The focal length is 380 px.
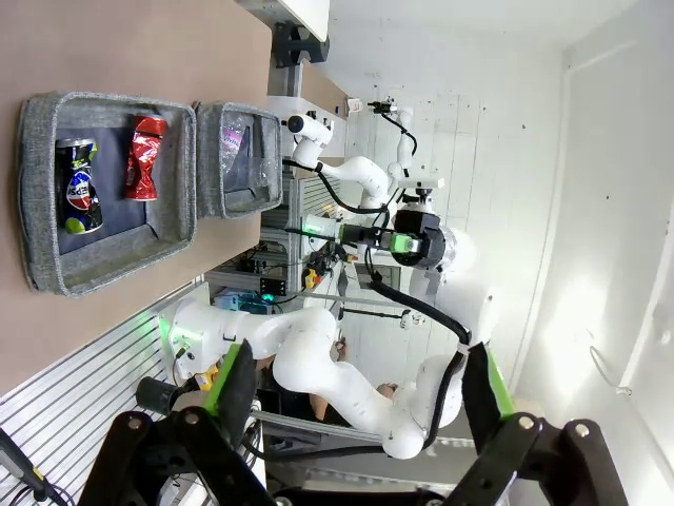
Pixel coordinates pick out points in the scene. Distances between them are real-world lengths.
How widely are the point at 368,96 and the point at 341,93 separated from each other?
101.5cm

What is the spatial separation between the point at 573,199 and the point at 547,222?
1.573 feet

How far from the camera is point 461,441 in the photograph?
11.167ft

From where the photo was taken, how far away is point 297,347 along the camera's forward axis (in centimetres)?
80.8

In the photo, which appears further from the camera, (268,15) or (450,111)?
(450,111)

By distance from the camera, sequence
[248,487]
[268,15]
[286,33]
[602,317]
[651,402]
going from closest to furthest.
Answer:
[248,487]
[651,402]
[602,317]
[268,15]
[286,33]

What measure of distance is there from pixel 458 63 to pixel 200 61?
3236mm

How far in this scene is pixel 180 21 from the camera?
53.4 cm

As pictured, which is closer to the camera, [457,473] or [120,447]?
[120,447]

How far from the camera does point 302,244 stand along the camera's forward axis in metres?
1.97

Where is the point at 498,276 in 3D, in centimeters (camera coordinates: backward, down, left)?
(-351.3, 18.1, -151.7)

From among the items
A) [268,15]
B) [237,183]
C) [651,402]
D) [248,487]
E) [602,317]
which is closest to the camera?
[248,487]

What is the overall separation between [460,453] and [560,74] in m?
3.75

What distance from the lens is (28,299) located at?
342mm

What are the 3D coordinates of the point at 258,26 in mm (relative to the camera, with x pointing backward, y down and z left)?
(-818, -573, 208)

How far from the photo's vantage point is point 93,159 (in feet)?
1.38

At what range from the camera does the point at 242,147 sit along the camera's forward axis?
84.9 cm

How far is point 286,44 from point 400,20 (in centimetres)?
113.7

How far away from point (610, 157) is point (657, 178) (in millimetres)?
682

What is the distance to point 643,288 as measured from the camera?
5.349 feet

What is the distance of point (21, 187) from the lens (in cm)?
30.0

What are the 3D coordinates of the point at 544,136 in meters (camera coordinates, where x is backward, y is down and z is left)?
(-3.160, -1.148, -1.919)

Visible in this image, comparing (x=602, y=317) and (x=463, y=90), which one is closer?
(x=602, y=317)
